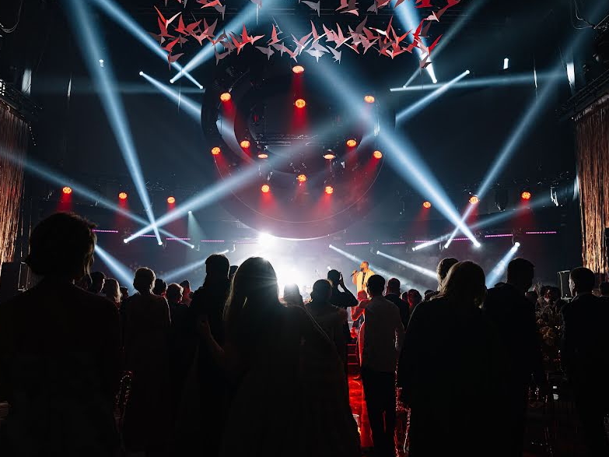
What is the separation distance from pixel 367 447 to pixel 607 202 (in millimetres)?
7381

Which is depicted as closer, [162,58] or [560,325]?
[560,325]

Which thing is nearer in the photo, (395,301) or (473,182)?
(395,301)

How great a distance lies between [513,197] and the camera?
11.9m

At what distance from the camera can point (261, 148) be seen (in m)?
12.3

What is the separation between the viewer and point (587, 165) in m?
9.81

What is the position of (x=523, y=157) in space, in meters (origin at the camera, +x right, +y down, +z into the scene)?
(5.56, -1.79, 12.25)

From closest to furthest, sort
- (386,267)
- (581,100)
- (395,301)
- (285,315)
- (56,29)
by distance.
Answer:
1. (285,315)
2. (395,301)
3. (581,100)
4. (56,29)
5. (386,267)

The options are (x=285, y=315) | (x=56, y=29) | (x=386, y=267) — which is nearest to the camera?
(x=285, y=315)

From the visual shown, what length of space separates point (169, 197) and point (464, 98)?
8.56m

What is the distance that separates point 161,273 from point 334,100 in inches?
260

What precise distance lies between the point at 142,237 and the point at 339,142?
5.75 meters

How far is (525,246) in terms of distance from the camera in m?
11.7

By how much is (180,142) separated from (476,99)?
8416 mm

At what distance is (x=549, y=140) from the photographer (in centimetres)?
1149

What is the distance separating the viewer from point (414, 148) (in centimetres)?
1369

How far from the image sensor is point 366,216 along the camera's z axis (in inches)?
548

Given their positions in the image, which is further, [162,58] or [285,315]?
[162,58]

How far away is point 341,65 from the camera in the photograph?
466 inches

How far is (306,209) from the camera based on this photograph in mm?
12588

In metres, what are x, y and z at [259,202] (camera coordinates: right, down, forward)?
(-1.18, -0.67, 12.62)

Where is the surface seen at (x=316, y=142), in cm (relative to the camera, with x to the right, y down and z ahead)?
(31, -217, 1223)

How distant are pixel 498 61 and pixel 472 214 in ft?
13.8
